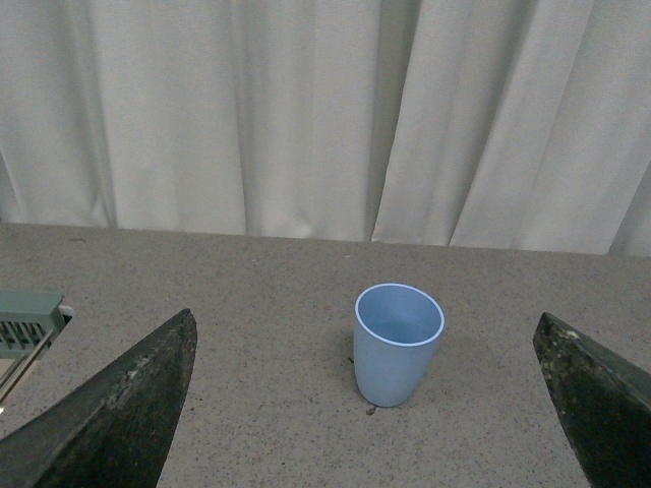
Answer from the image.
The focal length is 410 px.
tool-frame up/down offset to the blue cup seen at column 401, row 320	Down: 0.199 meters
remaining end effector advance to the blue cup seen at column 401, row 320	0.240 meters
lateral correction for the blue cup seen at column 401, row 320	Right: 0.067 meters
